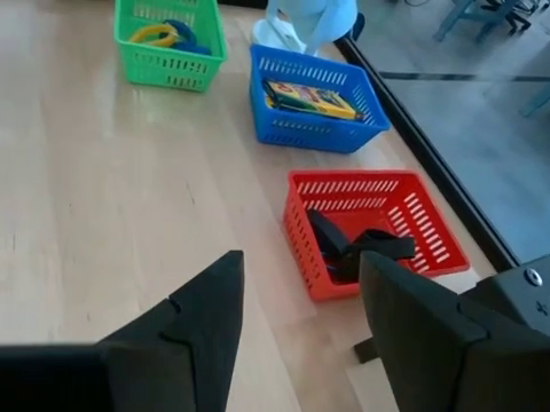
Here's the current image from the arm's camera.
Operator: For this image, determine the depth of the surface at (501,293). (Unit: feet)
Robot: Maybe 0.6 ft.
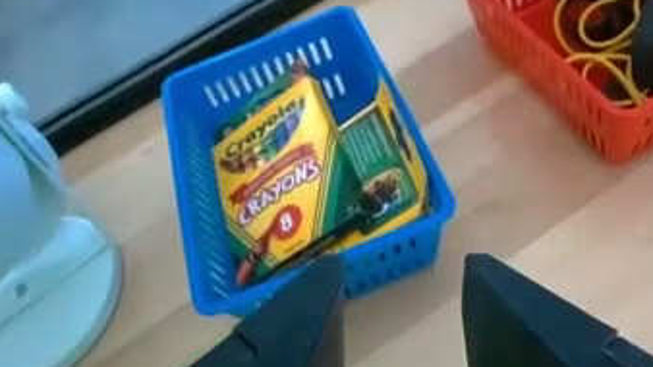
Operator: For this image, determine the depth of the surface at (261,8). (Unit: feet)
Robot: Maybe 1.4 ft.
